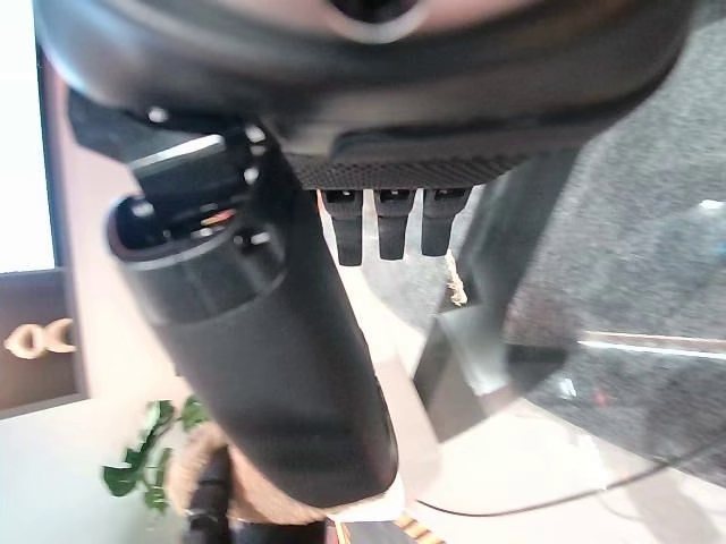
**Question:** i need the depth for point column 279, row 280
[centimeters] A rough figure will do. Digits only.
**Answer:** 7

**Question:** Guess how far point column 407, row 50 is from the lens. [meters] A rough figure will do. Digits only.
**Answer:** 0.05

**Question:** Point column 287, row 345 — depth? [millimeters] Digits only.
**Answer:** 83

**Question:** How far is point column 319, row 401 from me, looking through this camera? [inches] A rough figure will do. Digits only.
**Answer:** 4

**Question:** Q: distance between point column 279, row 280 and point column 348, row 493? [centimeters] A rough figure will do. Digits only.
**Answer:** 9

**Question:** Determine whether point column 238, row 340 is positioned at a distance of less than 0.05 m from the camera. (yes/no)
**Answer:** no

